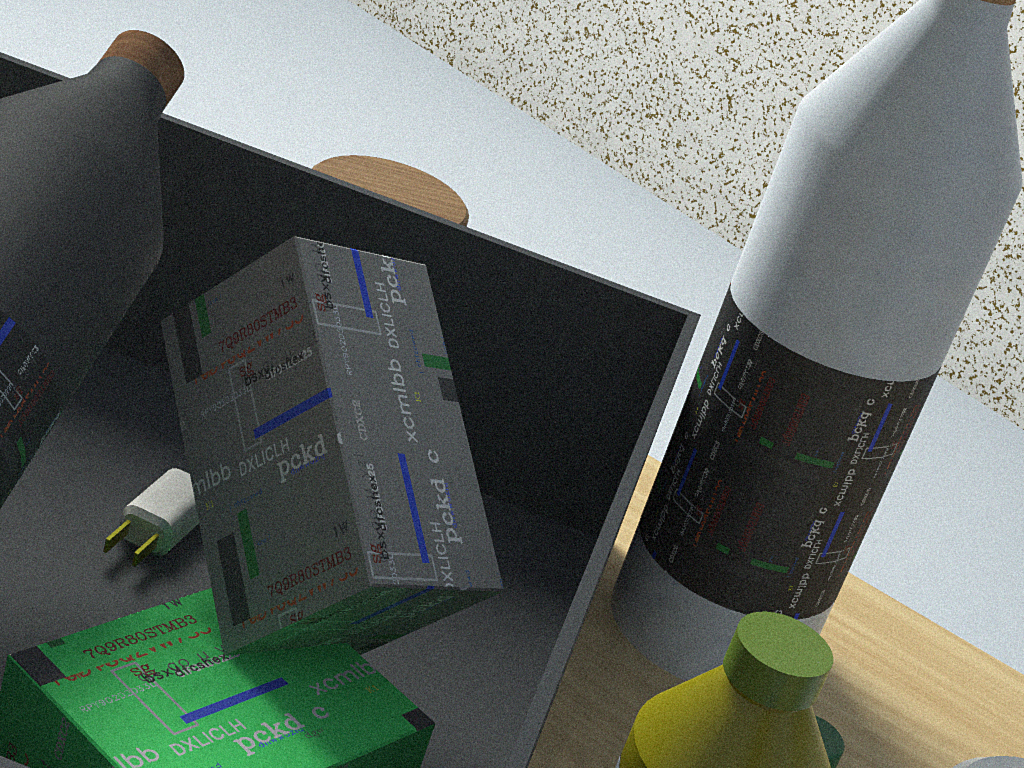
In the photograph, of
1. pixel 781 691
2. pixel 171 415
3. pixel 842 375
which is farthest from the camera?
pixel 171 415

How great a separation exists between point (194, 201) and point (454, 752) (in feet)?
0.907

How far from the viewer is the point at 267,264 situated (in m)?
0.681

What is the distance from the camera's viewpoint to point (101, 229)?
67.6 cm

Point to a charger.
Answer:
[157,516]

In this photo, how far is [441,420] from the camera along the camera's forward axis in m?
0.694

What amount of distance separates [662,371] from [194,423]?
0.753ft

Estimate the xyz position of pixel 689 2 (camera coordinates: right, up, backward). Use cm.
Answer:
(30.9, 66.4, -347.6)

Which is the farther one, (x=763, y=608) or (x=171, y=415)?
(x=171, y=415)

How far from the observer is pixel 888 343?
73.9 centimetres

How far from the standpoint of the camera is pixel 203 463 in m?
0.692

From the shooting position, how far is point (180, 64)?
75.8cm

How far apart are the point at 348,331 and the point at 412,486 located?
0.057 m

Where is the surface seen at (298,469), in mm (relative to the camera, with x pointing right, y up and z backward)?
(-71, -28, -661)

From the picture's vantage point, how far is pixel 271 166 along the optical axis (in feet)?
2.782

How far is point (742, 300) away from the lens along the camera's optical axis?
2.507 ft

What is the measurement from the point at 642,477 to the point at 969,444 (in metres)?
2.254

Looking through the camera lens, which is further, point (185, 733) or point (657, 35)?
point (657, 35)
